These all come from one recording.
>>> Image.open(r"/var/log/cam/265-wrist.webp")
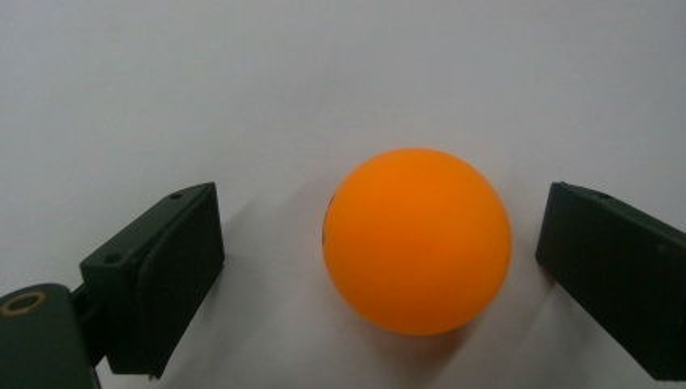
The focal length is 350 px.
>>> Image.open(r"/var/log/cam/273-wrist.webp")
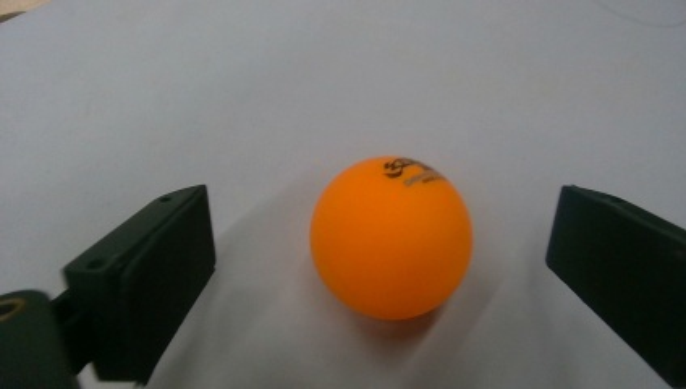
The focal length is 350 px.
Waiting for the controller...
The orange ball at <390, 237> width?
38 millimeters
